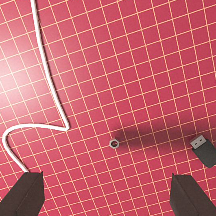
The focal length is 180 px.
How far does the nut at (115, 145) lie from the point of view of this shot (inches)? 8 inches
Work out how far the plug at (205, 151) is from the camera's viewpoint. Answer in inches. 7 inches
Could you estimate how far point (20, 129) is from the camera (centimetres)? 19 centimetres
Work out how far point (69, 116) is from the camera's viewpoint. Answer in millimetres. 189 millimetres
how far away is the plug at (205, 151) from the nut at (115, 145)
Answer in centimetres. 9 centimetres
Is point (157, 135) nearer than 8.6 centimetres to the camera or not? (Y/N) N
